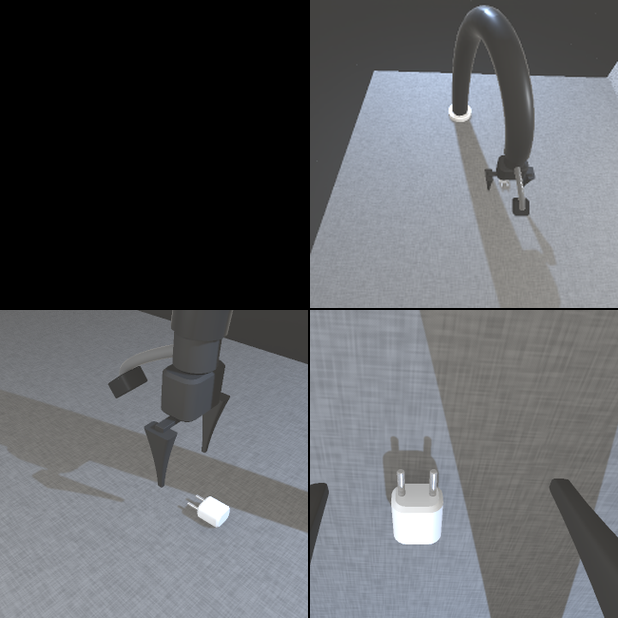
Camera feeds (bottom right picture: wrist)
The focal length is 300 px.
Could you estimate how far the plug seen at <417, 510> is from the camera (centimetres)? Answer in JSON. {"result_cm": 17.3}
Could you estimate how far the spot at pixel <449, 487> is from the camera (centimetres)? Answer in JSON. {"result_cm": 19.8}
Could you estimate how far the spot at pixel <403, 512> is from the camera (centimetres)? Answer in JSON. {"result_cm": 17.2}
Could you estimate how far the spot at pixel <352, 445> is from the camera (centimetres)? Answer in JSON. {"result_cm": 16.9}
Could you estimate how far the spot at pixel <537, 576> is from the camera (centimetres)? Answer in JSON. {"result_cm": 27.6}
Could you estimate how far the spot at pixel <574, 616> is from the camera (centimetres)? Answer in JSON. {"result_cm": 33.0}
